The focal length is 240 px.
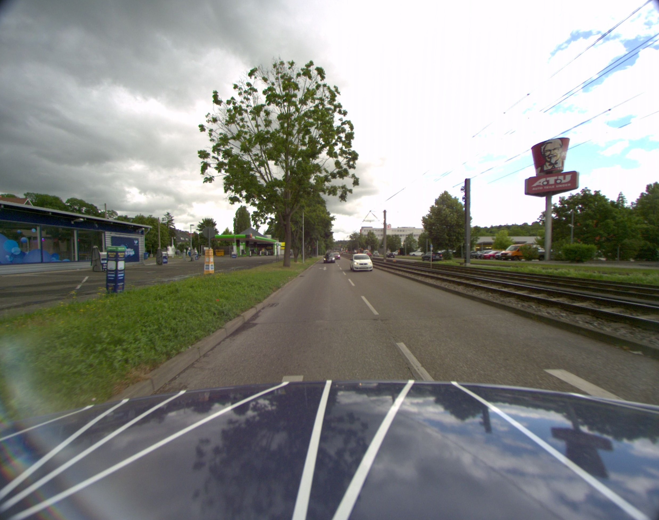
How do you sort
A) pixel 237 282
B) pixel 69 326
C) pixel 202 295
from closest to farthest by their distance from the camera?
pixel 69 326 → pixel 202 295 → pixel 237 282

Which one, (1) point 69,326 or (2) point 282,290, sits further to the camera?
(2) point 282,290

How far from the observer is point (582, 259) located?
2422 centimetres

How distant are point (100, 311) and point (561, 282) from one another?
17.4 m

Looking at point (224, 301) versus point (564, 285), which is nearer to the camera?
point (224, 301)

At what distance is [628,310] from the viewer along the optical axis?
229 inches

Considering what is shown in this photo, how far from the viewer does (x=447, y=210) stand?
125 feet

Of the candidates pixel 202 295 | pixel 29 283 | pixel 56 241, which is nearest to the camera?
pixel 202 295

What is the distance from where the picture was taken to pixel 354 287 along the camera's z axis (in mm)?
12479

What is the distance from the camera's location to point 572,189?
1102 inches

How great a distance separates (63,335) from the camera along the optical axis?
3.71 meters

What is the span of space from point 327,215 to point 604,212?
34257 mm

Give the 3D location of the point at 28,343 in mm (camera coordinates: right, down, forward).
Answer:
(-4502, 1244, 3643)

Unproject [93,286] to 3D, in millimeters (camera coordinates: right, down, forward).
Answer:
(-11105, 1256, 11466)

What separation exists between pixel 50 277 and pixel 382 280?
65.6ft

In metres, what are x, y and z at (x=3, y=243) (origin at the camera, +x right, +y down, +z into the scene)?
(-18.04, -0.92, 13.45)

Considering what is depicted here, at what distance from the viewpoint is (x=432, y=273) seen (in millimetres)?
16527

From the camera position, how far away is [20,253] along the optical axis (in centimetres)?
1428

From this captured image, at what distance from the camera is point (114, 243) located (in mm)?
21329

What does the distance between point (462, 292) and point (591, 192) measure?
32545 mm

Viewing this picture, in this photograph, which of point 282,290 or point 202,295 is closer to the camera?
point 202,295

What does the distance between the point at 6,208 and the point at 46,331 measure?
16.5 m

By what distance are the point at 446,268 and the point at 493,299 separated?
582 inches
